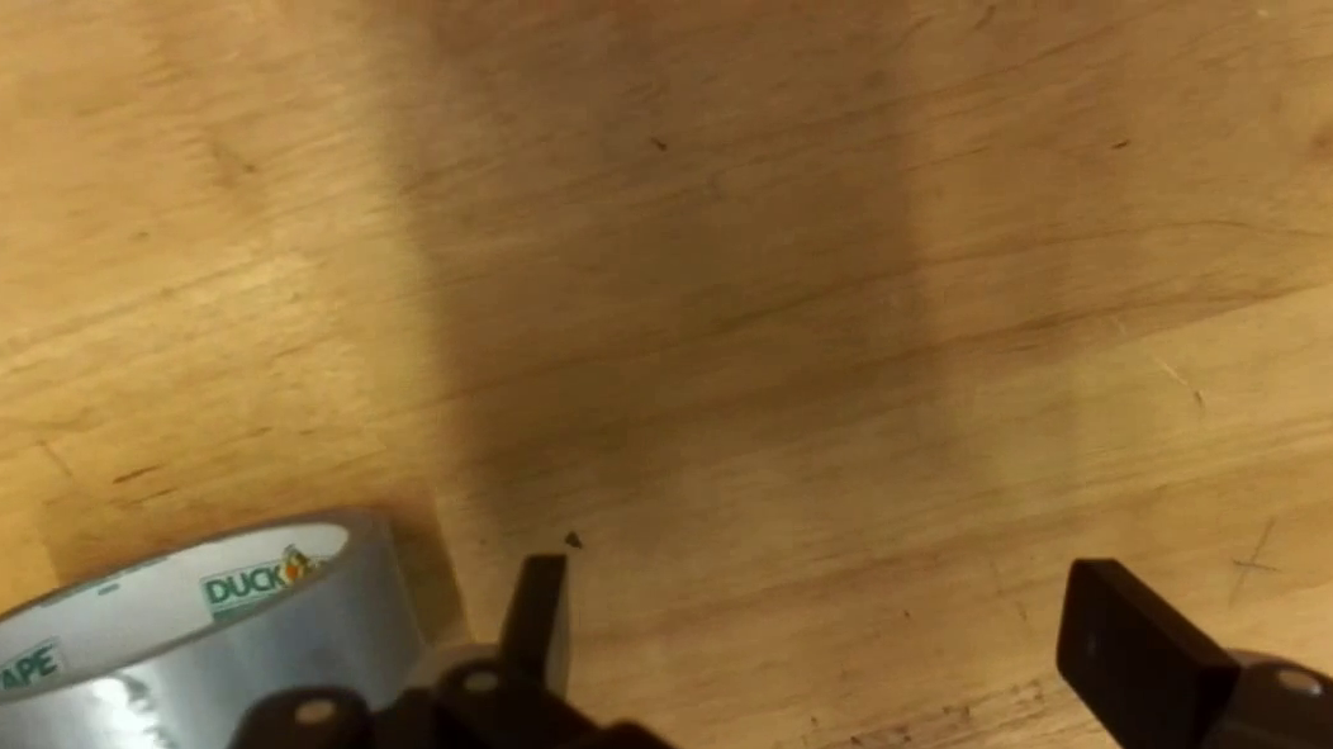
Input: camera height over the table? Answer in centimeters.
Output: 22.0 cm.
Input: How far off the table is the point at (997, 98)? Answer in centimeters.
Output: 0.0 cm.
